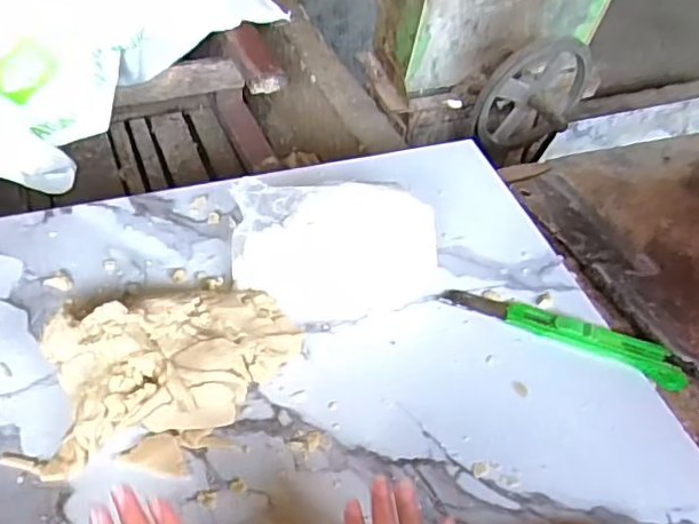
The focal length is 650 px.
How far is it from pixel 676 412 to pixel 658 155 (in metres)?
0.336

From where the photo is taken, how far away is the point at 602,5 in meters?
1.037

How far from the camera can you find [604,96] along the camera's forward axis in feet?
6.473

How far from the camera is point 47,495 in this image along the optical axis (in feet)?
1.341

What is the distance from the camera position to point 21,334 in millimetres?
478

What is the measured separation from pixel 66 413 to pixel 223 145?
32.41 inches

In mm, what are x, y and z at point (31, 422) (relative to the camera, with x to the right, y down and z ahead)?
(-217, 109, 438)

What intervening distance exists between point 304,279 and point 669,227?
0.386 metres

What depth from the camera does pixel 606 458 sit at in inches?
18.92

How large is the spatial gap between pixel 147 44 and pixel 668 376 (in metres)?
0.839

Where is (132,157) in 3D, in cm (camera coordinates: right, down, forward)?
(-39.0, -18.7, 114.7)

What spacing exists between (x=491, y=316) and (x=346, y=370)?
0.432 ft

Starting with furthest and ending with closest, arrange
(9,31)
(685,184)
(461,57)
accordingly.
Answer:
(461,57) → (9,31) → (685,184)

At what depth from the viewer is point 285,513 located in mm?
423

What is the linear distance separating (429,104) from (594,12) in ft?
1.002

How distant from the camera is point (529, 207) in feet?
2.090

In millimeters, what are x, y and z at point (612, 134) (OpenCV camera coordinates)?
(764, -373, 1922)

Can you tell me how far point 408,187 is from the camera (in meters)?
0.634

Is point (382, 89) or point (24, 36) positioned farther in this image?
point (382, 89)

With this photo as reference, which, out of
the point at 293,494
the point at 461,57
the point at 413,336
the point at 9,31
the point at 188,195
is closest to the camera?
the point at 293,494

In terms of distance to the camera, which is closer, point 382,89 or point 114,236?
point 114,236

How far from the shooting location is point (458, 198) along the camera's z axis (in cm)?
62.6

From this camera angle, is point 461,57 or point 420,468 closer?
point 420,468
